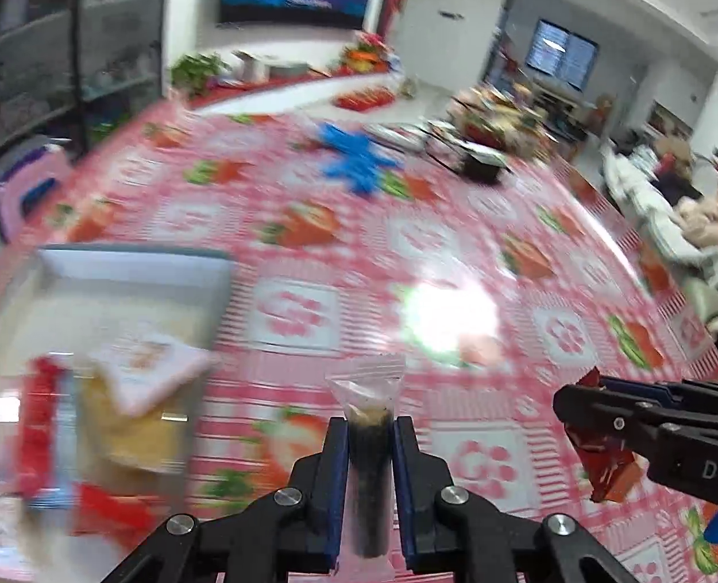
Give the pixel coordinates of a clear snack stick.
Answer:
(367, 454)

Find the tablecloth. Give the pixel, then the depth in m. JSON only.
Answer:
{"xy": [451, 315], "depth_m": 0.290}

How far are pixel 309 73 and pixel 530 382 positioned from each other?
2.79 metres

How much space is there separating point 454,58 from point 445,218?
17.047 ft

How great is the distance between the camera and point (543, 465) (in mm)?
199

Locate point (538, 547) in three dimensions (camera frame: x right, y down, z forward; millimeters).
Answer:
(39, 53, 53)

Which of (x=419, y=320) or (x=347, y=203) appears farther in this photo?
(x=347, y=203)

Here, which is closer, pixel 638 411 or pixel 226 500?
pixel 638 411

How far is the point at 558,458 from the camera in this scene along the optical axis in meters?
0.20

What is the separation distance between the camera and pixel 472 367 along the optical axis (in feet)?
0.83

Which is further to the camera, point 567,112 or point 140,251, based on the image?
point 567,112

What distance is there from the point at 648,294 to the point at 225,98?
6.897 ft

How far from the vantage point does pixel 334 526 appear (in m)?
0.06

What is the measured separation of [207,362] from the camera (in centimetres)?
17.9

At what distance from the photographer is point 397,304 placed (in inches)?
11.36

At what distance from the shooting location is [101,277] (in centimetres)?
25.0

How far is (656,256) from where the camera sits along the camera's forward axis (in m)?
0.39

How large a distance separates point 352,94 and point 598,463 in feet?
10.87

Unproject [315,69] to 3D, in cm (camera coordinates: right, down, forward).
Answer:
(-37.3, -191.1, 256.8)
